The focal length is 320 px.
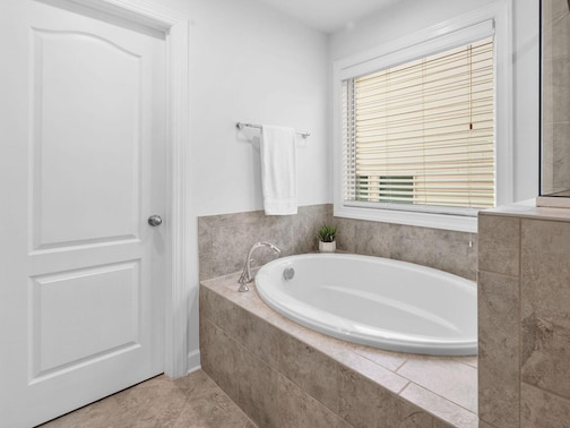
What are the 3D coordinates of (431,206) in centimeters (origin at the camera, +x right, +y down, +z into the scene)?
(101, -5, 208)

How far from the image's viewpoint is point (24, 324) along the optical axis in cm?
160

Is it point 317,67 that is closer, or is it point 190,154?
point 190,154

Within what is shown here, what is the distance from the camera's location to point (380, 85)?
7.75 feet

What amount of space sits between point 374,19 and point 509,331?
2.35m

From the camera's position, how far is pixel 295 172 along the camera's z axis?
233 cm

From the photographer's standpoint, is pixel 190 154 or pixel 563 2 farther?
pixel 190 154

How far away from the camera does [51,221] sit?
1624 millimetres

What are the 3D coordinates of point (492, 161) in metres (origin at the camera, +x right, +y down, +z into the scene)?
(1.23, -0.31, 1.75)

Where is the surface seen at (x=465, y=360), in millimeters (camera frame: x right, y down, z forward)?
(635, 512, 1065)

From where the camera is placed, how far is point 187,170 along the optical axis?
1910 millimetres

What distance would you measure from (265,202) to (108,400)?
1380 millimetres

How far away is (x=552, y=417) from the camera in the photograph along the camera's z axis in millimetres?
599

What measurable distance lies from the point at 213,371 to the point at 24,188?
1.33 meters

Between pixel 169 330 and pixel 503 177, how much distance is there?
2.11m

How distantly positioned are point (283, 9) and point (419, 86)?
44.6 inches

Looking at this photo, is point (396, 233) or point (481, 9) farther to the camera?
point (396, 233)

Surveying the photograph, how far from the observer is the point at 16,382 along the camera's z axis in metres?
1.59

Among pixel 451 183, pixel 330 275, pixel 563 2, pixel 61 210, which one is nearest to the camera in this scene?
pixel 563 2

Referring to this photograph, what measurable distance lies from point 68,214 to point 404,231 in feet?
6.46

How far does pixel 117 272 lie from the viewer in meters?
1.81

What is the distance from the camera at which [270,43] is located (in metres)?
2.28

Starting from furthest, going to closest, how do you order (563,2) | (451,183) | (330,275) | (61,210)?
1. (330,275)
2. (451,183)
3. (61,210)
4. (563,2)
